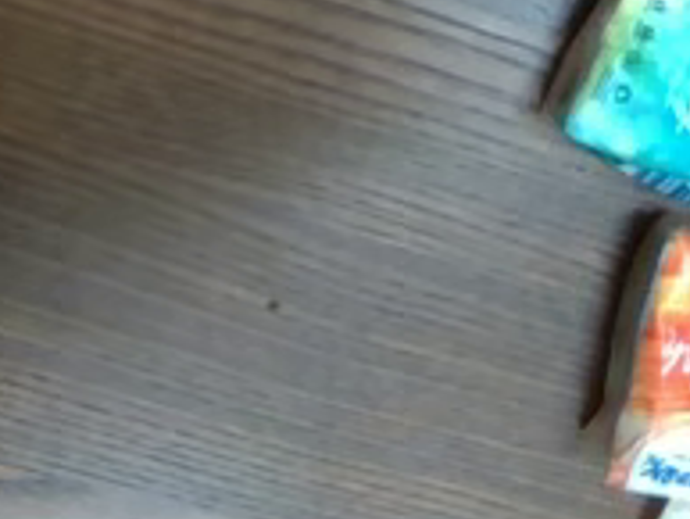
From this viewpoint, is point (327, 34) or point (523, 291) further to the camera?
point (523, 291)

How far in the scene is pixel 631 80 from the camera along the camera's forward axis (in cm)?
29.3

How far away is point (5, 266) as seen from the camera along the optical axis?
0.329 meters

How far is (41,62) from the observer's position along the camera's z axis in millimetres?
314

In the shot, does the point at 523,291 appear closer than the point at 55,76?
No

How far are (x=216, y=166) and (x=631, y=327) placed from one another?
122 millimetres

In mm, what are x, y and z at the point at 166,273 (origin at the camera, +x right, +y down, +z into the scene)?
(-47, 3, 331)

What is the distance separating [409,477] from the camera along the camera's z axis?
35.3cm

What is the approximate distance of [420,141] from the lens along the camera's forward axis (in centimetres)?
32.3

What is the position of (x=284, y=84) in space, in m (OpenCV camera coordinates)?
(-0.016, -0.048, 0.317)

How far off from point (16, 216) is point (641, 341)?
0.171 m

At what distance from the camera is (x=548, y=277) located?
0.336 meters

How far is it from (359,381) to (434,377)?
0.022 m

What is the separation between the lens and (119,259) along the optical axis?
0.330 m

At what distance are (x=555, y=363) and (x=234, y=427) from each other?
94mm

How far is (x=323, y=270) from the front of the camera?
0.333 m

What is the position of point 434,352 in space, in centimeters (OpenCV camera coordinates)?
(2.7, 2.6, 34.1)

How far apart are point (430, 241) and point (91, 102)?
0.325ft

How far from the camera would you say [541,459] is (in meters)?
0.353

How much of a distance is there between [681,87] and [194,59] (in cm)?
12.9
